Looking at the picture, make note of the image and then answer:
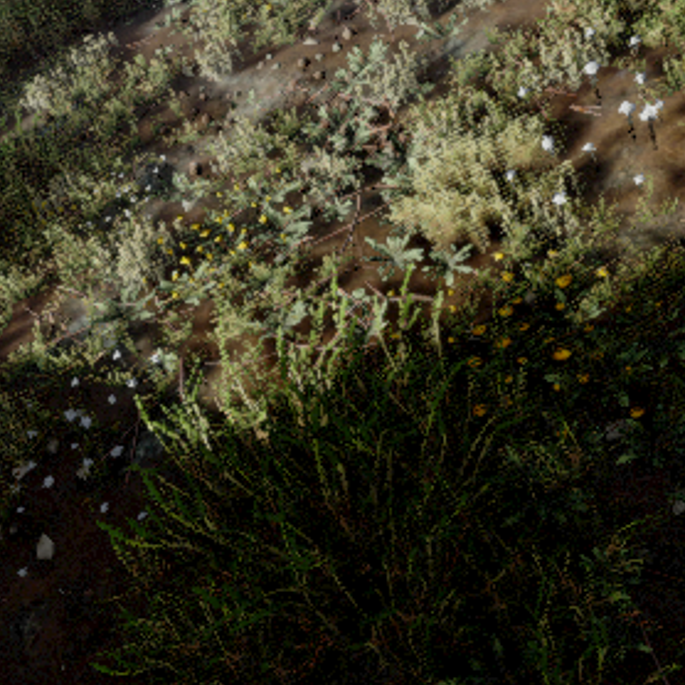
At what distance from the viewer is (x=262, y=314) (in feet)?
12.7

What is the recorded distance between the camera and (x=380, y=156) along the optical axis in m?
4.41

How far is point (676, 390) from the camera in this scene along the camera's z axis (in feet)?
8.85

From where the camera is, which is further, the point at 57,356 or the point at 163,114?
the point at 163,114

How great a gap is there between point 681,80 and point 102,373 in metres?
3.05

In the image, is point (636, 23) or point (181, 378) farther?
point (636, 23)

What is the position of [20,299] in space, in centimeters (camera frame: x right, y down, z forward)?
(-193, -25, 460)

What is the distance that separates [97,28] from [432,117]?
4.09m

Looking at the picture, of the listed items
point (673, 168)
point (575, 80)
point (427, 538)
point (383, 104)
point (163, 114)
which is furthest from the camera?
point (163, 114)

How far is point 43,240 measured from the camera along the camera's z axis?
475 centimetres

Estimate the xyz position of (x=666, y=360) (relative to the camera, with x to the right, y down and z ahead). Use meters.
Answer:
(1.11, 0.07, 2.82)

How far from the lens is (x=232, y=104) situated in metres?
5.36

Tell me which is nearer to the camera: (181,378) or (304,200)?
(181,378)

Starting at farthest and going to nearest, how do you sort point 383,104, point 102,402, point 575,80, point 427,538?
point 383,104, point 575,80, point 102,402, point 427,538

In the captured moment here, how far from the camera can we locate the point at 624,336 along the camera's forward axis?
9.31 feet

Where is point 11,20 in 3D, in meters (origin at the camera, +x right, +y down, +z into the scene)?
(-2.89, -2.78, 6.76)

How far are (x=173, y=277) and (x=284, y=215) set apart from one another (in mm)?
714

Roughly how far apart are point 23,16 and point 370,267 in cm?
500

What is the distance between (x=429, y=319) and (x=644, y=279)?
2.91 ft

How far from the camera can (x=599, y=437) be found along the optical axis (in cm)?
270

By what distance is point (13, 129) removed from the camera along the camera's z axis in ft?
20.3

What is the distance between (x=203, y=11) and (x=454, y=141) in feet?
10.1

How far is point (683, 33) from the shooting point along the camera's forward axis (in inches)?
158
